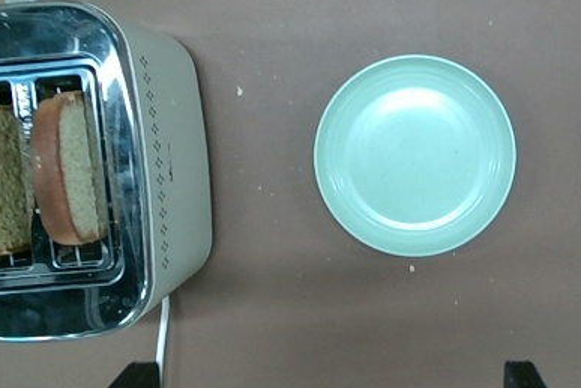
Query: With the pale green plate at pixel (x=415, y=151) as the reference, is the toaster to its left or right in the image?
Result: Left
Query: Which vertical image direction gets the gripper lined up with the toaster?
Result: Up
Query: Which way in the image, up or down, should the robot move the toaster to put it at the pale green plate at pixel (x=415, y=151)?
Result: Down
